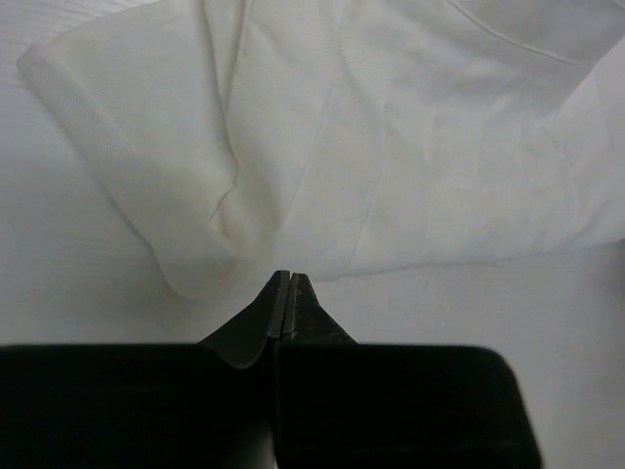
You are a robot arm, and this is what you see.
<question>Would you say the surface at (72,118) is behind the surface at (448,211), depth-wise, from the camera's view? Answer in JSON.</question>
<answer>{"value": false}</answer>
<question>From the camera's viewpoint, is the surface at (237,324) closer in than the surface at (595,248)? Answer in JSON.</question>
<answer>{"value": true}</answer>
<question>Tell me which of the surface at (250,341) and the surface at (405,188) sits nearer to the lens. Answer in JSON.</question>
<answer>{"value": "surface at (250,341)"}</answer>
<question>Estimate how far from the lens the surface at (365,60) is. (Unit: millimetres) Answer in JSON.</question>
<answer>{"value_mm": 211}</answer>
